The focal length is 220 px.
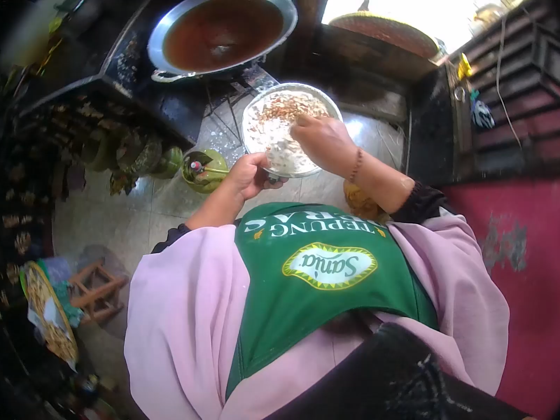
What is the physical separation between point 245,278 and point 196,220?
0.187m

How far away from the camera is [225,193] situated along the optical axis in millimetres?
356

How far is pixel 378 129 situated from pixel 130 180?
1790mm

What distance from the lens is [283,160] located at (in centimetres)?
40.5

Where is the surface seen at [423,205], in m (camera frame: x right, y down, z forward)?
(0.216, -0.007, 0.273)

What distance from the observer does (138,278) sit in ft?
0.860

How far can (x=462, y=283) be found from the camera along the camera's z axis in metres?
0.142

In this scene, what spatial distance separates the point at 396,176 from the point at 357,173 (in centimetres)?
6.3

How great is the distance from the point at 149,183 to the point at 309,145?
140.7 centimetres

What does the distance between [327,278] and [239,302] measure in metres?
0.102

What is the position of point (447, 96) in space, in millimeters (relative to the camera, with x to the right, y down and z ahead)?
(867, -606, 755)

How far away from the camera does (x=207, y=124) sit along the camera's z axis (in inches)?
51.87

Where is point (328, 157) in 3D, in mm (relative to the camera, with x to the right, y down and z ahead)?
(72, -79, 312)

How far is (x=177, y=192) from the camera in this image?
1338mm

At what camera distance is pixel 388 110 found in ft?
4.064

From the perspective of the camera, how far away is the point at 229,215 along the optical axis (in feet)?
1.228

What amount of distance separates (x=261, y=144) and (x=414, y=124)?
123.5cm

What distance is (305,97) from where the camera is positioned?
385 millimetres
